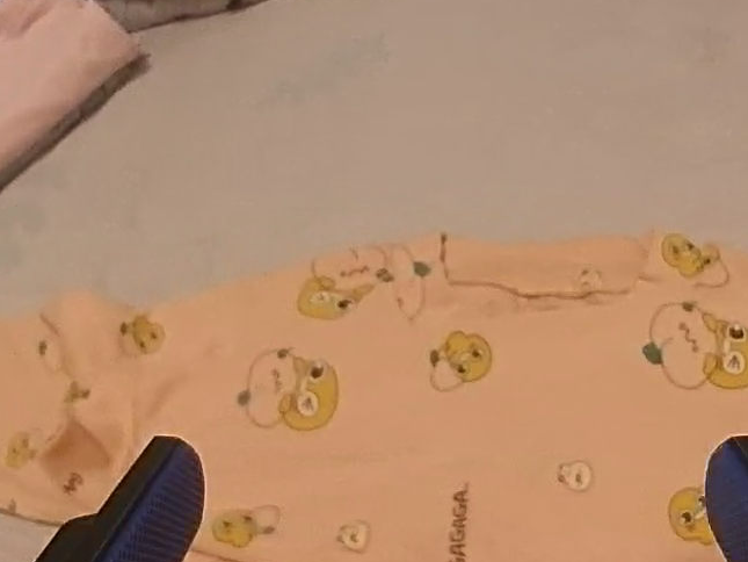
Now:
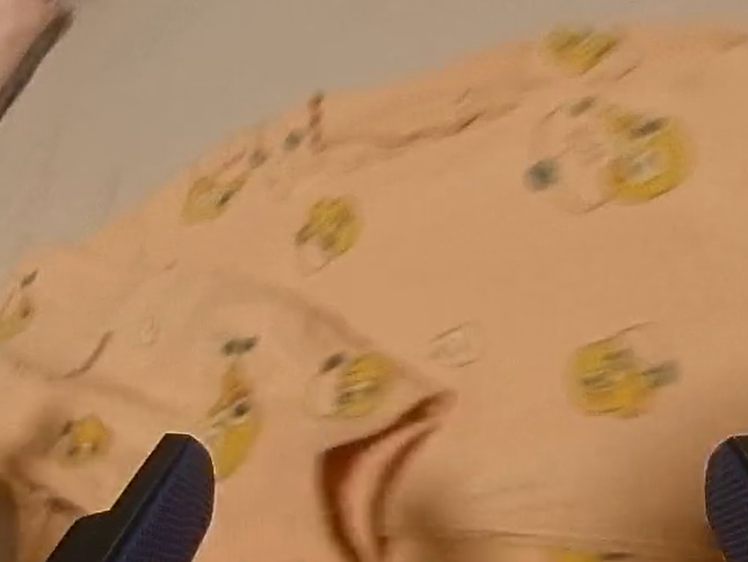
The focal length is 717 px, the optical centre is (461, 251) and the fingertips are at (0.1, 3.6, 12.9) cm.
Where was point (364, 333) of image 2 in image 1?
[496, 452]
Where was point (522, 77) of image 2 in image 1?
[639, 270]
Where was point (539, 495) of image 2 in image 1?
out of view
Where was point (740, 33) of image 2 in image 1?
out of view
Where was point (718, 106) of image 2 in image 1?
out of view
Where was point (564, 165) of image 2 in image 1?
[672, 349]
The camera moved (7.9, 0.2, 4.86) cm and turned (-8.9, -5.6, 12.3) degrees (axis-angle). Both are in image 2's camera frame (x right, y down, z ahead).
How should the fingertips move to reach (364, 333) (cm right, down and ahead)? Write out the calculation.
Same point in image 1: (496, 452)
Lens distortion: small
Corrected for the turn = (496, 452) rotated by (8.9, 5.6, -12.3) degrees = (594, 319)
Parallax in x = 594 - 364 = 230 px
Pixels from centre = 594 - 461 = 133 px
Depth = (focal length × move right - pixels from centre × move ahead) / parallax = (717 × 7.9 - 133 × 4.86) / 230 = (5664.3 - 646.38) / 230 = 5017.92 / 230 = 21.8 cm
Right of the camera = (x - centre x) × depth / focal length = (364 - 461) × 21.8 / 717 = -2.9 cm
Down from the camera = (y - centre y) × depth / focal length = (333 - 251) × 21.8 / 717 = 2.5 cm
Offset = (right, down, depth) - fingertips = (-2.9, 2.5, 21.8) - (0.1, 3.6, 12.9) = (-3.0, -1.1, 8.9) cm
Between the fingers? no
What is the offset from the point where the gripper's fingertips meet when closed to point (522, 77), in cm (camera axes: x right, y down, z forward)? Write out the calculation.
Same point in image 1: (639, 270)
Lens distortion: small
Corrected for the turn = (639, 270) rotated by (8.9, 5.6, -12.3) degrees = (706, 110)
Parallax in x = 706 - 522 = 184 px
Pixels from centre = 706 - 461 = 245 px
Depth = (focal length × move right - pixels from centre × move ahead) / parallax = (717 × 7.9 - 245 × 4.86) / 184 = (5664.3 - 1190.7) / 184 = 4473.6 / 184 = 24.3 cm
Right of the camera ≈ 2.1 cm
Down from the camera ≈ -6.1 cm
Offset = (right, down, depth) - fingertips = (2.1, -6.1, 24.3) - (0.1, 3.6, 12.9) = (2.0, -9.7, 11.4) cm
Between the fingers? no
